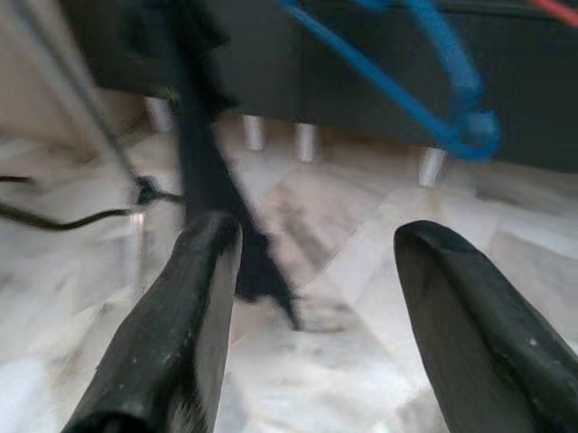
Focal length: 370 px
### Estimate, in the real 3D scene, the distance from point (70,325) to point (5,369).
Just about 14.3 centimeters.

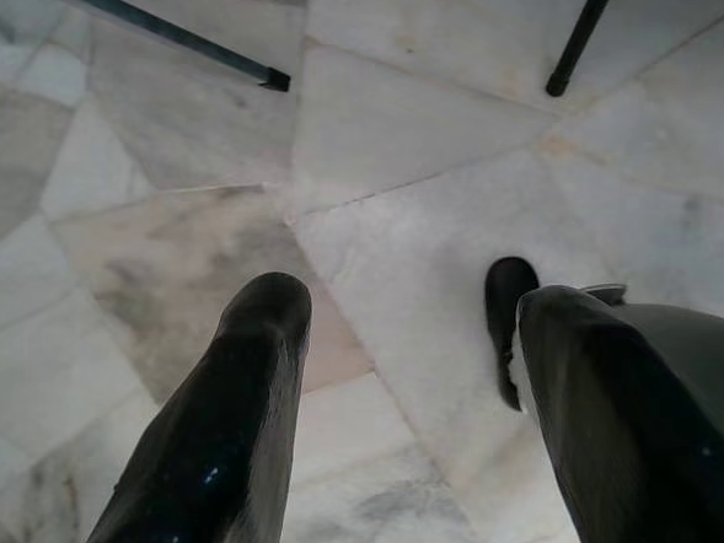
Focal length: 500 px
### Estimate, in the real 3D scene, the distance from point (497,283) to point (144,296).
Just about 48.6 centimeters.

